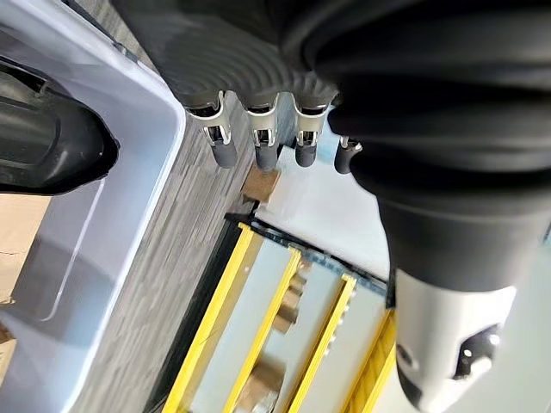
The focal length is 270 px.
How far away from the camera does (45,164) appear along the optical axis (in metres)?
0.306

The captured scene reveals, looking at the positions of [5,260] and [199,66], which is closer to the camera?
[199,66]

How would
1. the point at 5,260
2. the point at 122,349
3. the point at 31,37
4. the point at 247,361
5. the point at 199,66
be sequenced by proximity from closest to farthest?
the point at 199,66, the point at 31,37, the point at 5,260, the point at 122,349, the point at 247,361

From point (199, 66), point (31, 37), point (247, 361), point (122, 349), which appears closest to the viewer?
point (199, 66)

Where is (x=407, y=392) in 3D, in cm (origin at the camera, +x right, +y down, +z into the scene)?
(3.4, 4.6, 7.3)

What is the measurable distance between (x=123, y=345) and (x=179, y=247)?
42.3 centimetres

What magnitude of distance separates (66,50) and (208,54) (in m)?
0.227

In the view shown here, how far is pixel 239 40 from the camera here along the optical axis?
0.071 metres

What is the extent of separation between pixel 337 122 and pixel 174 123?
309 millimetres

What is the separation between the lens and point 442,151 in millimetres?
48

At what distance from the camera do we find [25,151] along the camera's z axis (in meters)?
0.285

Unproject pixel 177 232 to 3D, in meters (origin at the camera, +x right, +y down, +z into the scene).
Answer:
(-0.410, 0.042, 1.067)

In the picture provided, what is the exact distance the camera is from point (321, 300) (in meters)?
1.377

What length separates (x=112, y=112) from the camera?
1.092ft

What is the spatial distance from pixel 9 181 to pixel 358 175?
1.204ft

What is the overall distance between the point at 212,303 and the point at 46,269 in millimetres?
999

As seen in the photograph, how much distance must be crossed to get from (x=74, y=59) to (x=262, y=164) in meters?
0.204

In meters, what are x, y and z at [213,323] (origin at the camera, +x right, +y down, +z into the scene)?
(-0.332, 0.502, 1.328)

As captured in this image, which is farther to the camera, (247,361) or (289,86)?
(247,361)

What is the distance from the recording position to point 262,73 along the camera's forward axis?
0.084 metres

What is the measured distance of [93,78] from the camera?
0.276m

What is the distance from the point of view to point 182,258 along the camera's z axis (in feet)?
3.798
